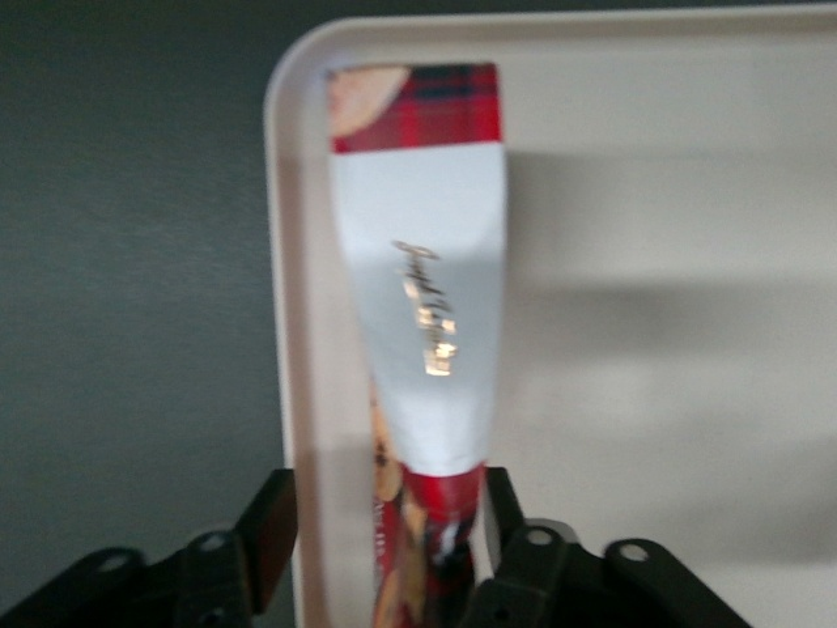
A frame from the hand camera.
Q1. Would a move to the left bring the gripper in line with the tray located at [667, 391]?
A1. nope

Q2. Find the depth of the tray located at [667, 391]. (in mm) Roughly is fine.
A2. ~205 millimeters

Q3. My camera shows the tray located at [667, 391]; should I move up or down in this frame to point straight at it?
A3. up

